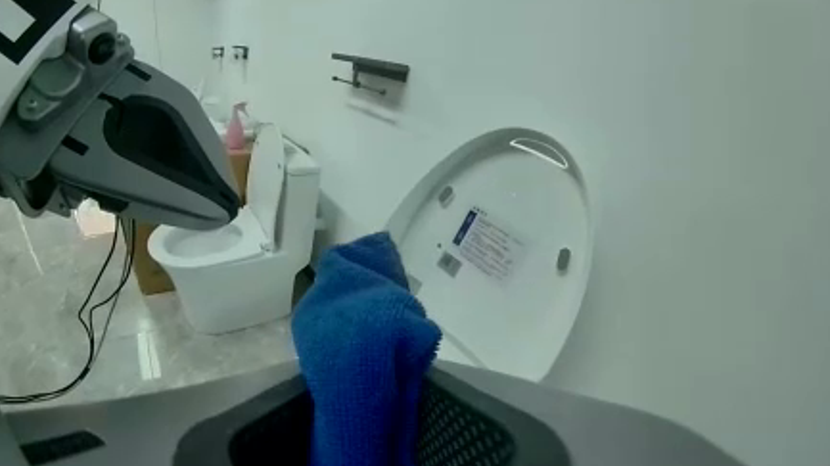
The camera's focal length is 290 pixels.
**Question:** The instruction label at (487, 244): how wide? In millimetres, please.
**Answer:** 137 millimetres.

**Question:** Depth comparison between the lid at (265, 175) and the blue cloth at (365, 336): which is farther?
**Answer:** The lid.

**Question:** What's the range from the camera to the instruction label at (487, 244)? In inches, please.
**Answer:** 22.5 inches.

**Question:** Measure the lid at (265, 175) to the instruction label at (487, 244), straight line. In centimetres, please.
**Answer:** 82.7 centimetres.

